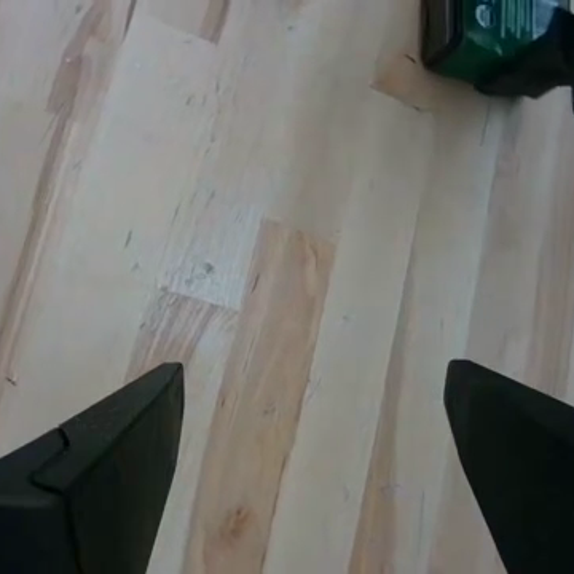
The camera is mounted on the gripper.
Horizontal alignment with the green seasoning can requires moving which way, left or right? right
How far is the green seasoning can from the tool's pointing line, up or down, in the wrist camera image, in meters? up: 0.094 m
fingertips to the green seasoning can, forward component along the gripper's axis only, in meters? 0.217 m
